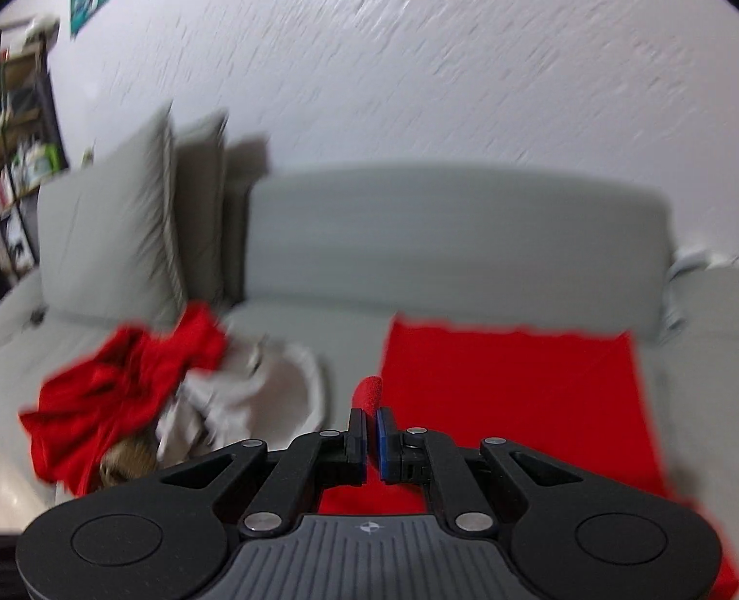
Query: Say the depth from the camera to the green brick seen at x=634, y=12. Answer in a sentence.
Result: No green brick in view, so I can't say.
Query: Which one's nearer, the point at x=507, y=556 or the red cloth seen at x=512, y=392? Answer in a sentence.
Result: It looks like the point at x=507, y=556 is nearer.
